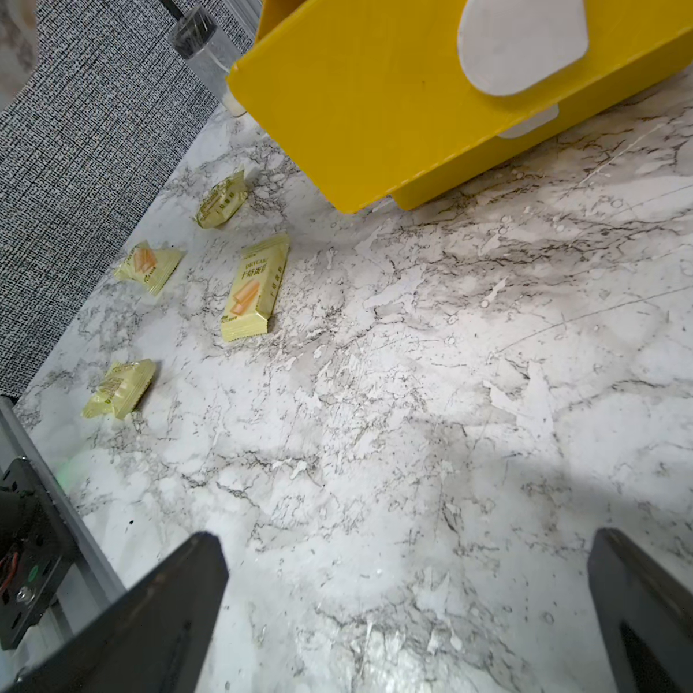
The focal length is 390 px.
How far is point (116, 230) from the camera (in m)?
0.65
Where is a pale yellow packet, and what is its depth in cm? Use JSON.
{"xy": [252, 299], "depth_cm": 31.9}
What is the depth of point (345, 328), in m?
0.27
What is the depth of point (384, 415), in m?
0.22
